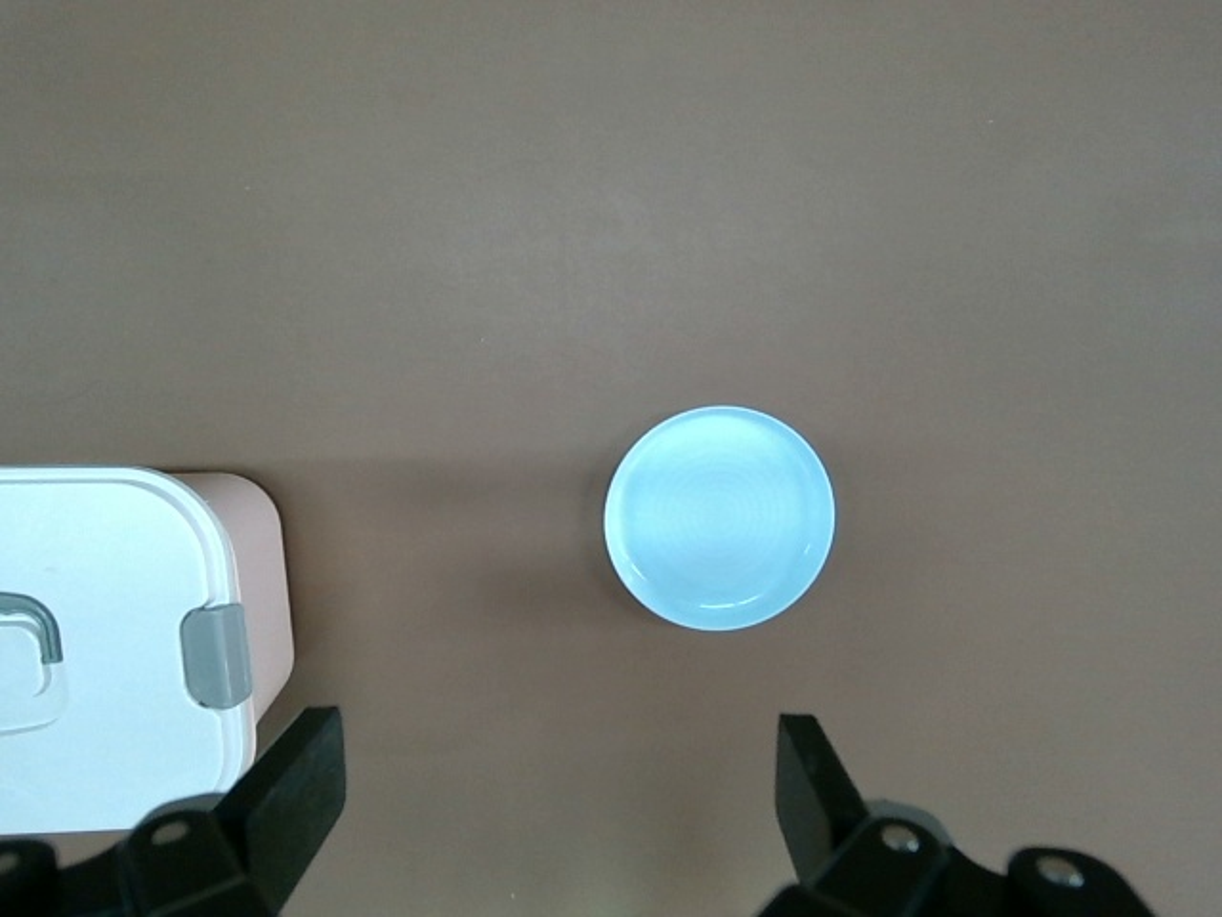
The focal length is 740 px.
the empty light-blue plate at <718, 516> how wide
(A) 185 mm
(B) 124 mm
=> A
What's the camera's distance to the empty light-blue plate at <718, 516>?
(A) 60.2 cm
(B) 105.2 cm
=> A
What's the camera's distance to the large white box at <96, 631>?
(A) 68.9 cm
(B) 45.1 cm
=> B
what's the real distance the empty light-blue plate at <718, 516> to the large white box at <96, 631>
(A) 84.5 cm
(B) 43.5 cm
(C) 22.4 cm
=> B
